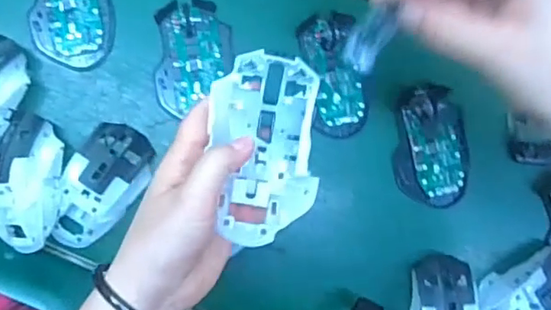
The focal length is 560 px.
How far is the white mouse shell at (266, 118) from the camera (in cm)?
34.7
